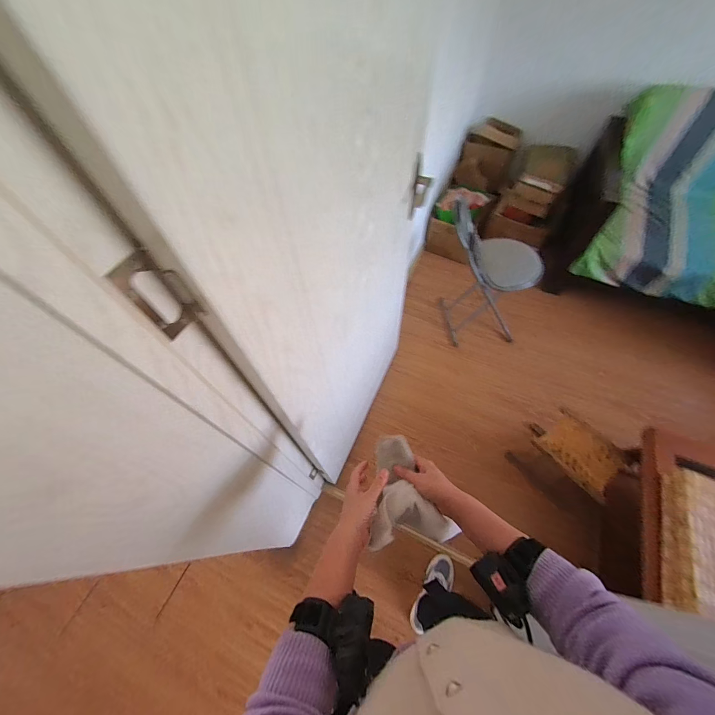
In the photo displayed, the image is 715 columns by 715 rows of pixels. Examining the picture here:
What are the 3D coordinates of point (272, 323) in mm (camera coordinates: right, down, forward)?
(-125, -49, 446)

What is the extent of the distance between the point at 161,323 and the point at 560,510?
1.78 metres

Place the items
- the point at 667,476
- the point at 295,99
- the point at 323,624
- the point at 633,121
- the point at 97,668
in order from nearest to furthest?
1. the point at 295,99
2. the point at 323,624
3. the point at 667,476
4. the point at 97,668
5. the point at 633,121

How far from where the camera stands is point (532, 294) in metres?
2.00

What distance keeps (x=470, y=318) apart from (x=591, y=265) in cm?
74.1

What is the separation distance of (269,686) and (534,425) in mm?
1665

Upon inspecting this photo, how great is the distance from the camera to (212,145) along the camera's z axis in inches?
10.22

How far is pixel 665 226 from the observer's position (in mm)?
1665

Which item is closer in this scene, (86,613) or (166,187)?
(166,187)

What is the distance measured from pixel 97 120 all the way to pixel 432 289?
2176 mm

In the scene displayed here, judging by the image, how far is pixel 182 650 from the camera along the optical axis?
1299 mm

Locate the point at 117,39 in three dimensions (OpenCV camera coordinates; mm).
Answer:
(-140, -186, 178)

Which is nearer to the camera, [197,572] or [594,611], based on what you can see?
[594,611]

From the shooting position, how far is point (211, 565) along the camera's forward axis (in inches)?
57.16

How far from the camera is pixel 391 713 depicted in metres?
0.26

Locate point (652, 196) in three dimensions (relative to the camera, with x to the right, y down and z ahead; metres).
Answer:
(1.728, -0.946, 1.786)

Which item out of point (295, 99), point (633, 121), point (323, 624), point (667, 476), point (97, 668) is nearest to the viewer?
point (295, 99)

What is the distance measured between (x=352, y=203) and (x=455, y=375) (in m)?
1.41

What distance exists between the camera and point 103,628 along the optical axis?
4.576 ft

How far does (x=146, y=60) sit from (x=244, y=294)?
0.661 feet

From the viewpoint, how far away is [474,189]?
2.42m

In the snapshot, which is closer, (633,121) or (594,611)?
(594,611)

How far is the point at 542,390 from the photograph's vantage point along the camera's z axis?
2.02 metres
